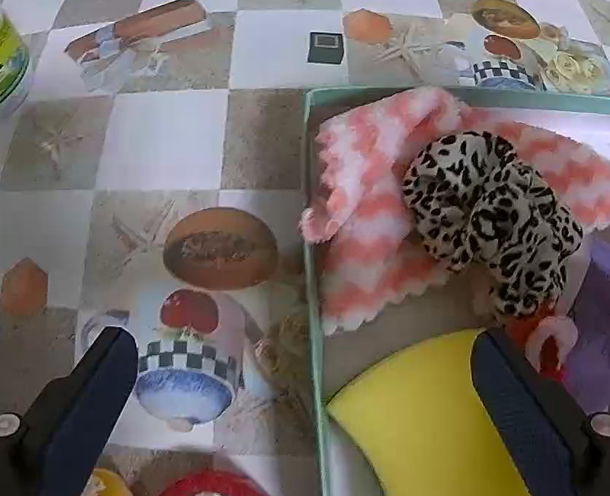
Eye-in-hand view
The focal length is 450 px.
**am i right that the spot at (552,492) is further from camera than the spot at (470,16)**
no

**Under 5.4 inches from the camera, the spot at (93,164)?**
no

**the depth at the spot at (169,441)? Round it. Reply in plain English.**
Around 7 inches.

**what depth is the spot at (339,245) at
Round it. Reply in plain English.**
It's roughly 7 inches from the lens.

